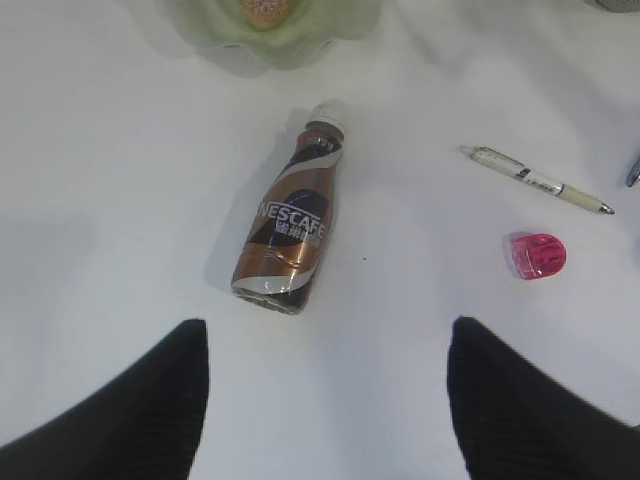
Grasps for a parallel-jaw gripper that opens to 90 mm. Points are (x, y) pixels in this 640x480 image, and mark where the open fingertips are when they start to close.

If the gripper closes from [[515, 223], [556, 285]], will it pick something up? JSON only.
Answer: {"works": true}

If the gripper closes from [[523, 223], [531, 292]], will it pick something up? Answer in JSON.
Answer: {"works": true}

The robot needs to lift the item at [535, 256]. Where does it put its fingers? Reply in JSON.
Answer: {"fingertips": [[525, 223], [546, 289]]}

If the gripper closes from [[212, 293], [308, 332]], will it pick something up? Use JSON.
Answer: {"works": false, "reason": "slips"}

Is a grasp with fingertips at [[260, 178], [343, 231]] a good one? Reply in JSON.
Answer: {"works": true}

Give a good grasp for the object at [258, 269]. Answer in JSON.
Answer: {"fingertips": [[251, 187], [345, 219]]}

